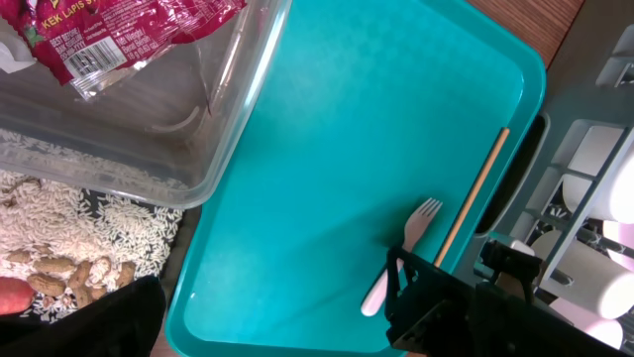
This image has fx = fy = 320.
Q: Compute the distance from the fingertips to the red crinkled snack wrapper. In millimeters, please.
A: About 213 mm
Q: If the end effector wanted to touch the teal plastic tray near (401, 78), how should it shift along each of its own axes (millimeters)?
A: Right by 80 mm, then up by 24 mm, then forward by 248 mm
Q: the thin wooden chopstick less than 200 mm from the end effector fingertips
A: No
